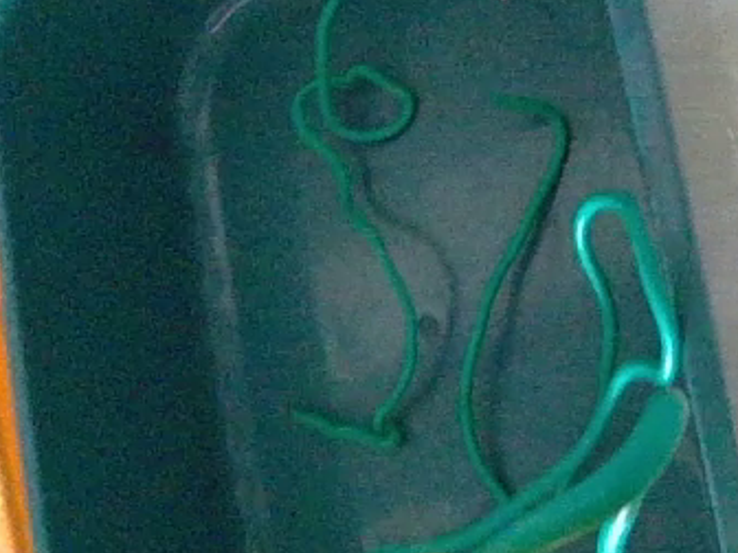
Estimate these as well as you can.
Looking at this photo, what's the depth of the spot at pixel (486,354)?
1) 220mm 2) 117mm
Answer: 1
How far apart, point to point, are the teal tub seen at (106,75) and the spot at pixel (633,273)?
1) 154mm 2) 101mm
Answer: 1
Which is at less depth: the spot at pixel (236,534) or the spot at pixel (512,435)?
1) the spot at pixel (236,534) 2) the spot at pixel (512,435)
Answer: 2
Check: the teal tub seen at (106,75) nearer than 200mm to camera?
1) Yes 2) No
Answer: 2
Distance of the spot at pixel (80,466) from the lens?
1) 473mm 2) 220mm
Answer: 2
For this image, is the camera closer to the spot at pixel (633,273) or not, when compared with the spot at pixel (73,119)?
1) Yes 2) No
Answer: 1
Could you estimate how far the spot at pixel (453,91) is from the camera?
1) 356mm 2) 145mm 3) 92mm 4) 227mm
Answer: 4
